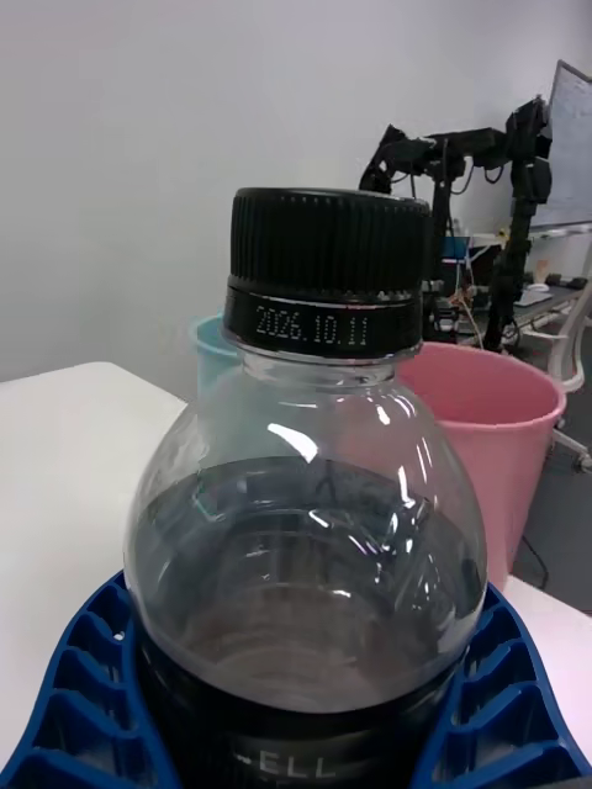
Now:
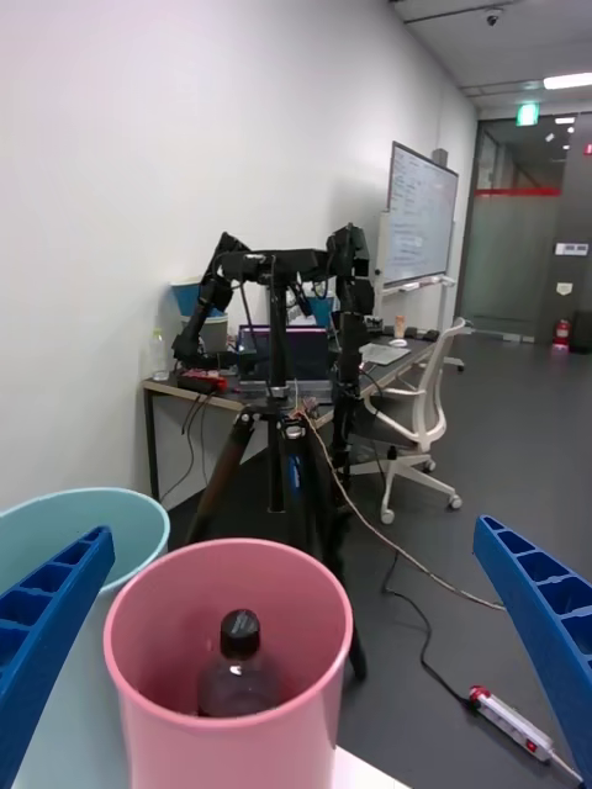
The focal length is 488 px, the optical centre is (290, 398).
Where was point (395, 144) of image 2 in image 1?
[561, 64]
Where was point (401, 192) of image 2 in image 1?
[560, 122]
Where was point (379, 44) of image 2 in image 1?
out of view
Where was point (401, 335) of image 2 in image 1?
[542, 281]
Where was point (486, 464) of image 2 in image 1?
out of view
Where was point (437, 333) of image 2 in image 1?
[584, 281]
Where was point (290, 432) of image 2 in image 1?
[443, 323]
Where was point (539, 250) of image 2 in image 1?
out of view
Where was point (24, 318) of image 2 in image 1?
[179, 230]
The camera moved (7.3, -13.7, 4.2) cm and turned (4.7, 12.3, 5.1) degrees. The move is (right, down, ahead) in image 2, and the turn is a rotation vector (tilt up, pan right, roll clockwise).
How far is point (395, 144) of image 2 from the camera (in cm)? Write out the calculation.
In image 1: (561, 64)
Lens distortion: too large to triangulate
Depth by eye: about 306.0 cm
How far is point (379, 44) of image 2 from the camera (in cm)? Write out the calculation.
In image 1: out of view, so can't triangulate
Depth by eye: about 334.0 cm
